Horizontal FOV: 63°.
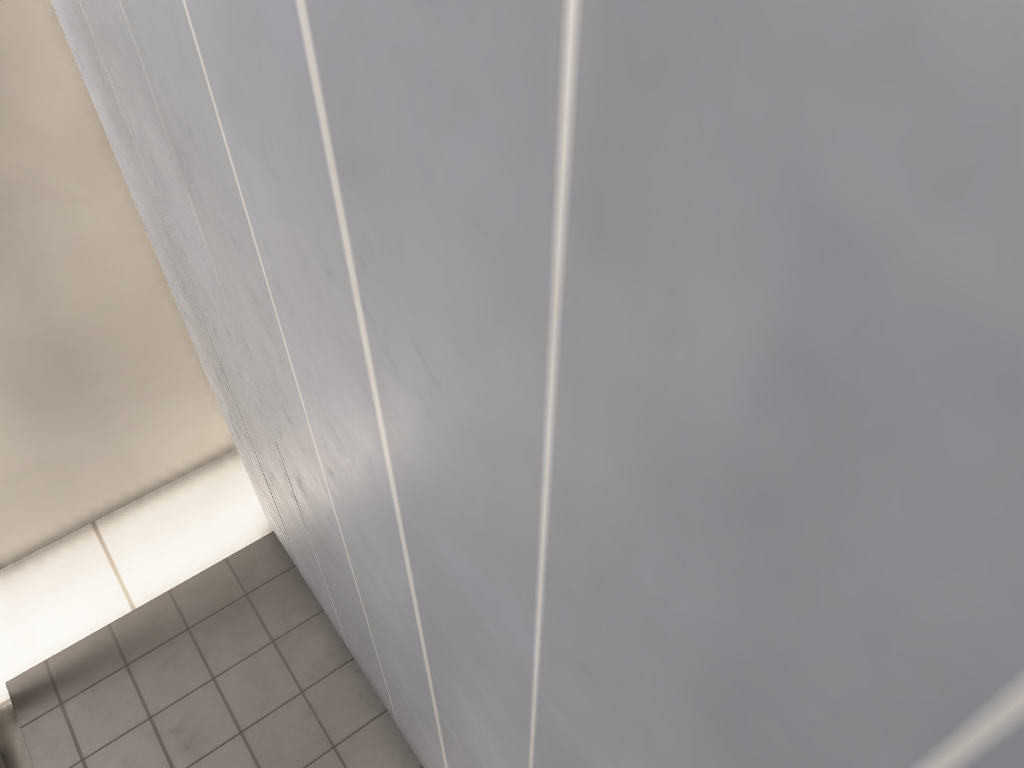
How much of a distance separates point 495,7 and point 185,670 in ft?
4.280

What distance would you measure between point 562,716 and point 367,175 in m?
0.306

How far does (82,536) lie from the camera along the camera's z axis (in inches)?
57.61

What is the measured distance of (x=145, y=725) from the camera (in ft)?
4.033

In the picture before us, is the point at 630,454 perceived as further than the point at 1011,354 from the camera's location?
Yes

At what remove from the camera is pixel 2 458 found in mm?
1285

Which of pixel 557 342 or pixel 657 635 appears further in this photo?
pixel 657 635

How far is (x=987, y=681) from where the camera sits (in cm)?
17.2

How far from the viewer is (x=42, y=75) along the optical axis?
990mm

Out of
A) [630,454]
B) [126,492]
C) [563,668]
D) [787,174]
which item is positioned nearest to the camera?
[787,174]

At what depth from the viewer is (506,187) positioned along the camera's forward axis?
241 millimetres

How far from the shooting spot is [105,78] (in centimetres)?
72.7

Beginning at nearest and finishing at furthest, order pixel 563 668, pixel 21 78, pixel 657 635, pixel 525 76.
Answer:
1. pixel 525 76
2. pixel 657 635
3. pixel 563 668
4. pixel 21 78

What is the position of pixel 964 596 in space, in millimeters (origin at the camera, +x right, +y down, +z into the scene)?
(91, 43, 166)

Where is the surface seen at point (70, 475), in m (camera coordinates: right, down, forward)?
(-0.737, 0.153, 1.386)

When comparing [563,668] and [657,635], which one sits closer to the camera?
[657,635]

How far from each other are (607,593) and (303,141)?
235mm

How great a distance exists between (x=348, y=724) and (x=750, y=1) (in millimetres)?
1260

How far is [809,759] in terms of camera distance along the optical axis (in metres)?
0.249

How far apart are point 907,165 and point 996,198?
1.5 centimetres

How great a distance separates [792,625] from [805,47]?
0.492ft

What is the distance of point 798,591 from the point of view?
213 millimetres

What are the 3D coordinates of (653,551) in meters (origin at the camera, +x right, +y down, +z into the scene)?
(0.046, 0.055, 0.271)
